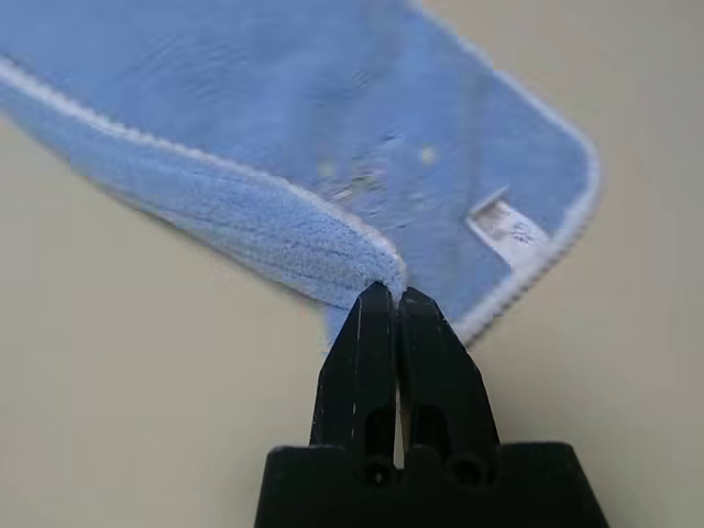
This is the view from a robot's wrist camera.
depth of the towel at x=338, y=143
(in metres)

0.179 metres.

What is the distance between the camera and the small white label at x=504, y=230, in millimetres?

181 millimetres.

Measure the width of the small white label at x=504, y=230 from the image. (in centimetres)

3.2 centimetres.

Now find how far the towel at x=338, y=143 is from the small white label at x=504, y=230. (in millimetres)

79 millimetres.

